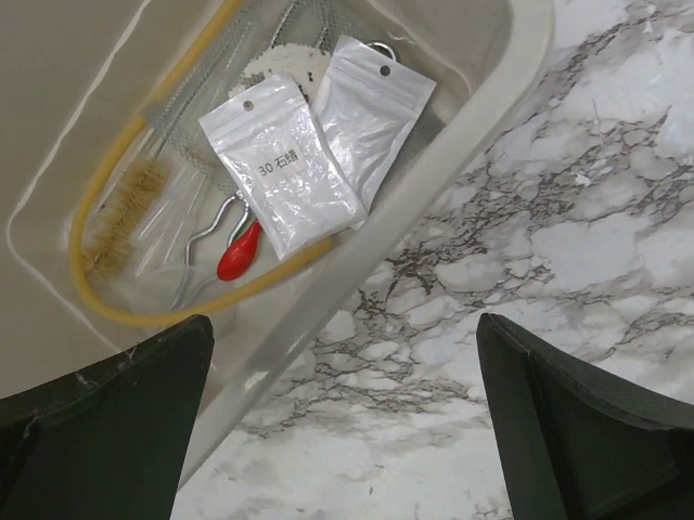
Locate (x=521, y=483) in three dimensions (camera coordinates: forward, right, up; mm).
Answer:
(109, 42, -54)

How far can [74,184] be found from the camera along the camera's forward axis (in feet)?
1.02

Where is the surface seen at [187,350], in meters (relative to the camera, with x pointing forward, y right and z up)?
(0.128, -0.043, -0.024)

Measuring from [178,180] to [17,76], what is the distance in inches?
3.98

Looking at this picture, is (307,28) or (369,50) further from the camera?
(307,28)

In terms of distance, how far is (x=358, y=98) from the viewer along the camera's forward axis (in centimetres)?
26.8

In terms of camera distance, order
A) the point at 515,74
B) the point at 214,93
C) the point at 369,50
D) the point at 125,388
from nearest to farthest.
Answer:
the point at 125,388
the point at 515,74
the point at 369,50
the point at 214,93

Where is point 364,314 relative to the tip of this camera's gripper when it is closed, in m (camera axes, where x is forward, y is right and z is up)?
(0.154, 0.012, -0.015)

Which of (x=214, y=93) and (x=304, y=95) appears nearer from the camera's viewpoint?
(x=304, y=95)

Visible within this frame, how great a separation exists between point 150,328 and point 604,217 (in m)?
0.30

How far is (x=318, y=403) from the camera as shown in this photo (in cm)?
31.9

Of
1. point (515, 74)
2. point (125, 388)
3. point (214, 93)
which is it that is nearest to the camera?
point (125, 388)

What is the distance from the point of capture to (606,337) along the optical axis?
269 mm

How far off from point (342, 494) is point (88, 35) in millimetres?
321

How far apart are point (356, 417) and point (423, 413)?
4.5 cm

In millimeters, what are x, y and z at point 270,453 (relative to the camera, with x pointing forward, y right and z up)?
(332, -54, -137)

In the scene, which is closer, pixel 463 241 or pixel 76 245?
pixel 463 241

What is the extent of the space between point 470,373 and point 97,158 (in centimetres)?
27.5

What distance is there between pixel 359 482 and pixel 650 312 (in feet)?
0.70

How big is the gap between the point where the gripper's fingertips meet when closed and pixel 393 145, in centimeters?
15.5

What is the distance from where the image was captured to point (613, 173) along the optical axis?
0.26 m

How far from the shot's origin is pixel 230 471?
0.34 metres

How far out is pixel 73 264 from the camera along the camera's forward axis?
0.32 metres

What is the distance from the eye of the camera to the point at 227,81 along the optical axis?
0.989 feet

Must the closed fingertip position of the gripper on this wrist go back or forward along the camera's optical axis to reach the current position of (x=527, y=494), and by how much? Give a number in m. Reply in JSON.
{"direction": "back", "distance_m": 0.045}

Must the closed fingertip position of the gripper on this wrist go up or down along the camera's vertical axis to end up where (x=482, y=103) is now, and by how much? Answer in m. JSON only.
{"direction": "up", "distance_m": 0.064}

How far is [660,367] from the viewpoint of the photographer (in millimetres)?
263
